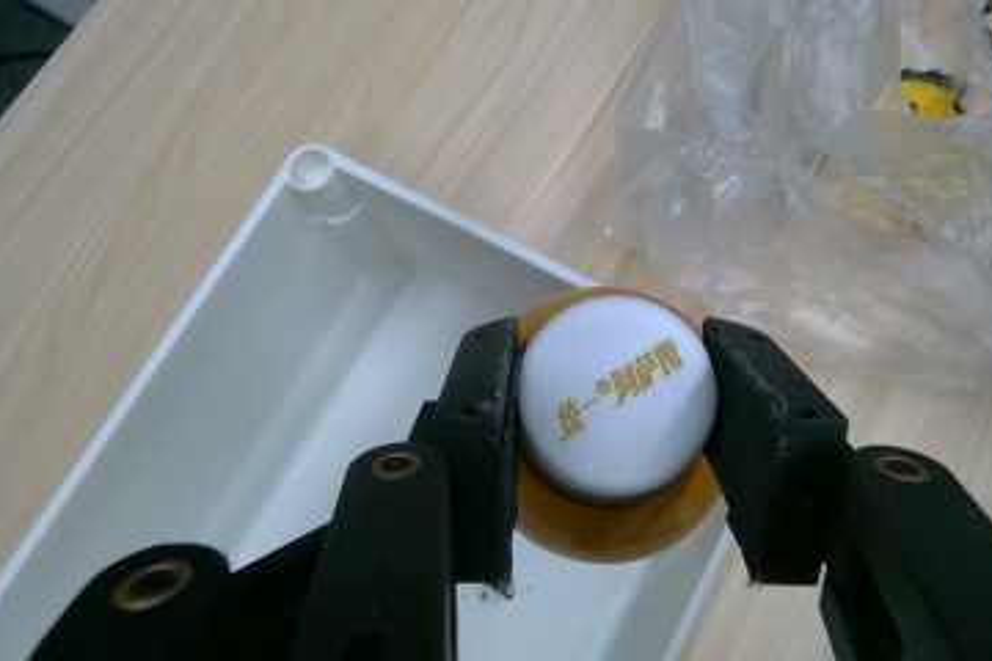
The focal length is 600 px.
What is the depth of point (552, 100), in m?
0.31
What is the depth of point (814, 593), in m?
0.25
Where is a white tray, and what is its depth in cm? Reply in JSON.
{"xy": [293, 370], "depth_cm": 27.3}
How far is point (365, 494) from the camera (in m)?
0.06
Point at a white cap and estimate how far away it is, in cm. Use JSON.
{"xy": [618, 392], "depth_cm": 9.1}
